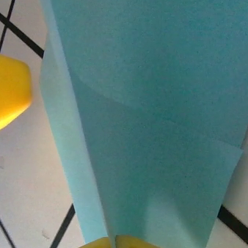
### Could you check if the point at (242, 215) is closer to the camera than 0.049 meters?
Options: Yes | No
No

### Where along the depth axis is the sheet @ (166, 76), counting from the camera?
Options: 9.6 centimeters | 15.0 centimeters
9.6 centimeters

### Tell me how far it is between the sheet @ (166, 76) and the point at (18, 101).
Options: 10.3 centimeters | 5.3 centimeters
5.3 centimeters

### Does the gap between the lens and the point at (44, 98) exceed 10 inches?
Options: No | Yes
No

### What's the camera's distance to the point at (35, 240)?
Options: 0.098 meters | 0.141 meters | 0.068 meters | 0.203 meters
0.141 meters

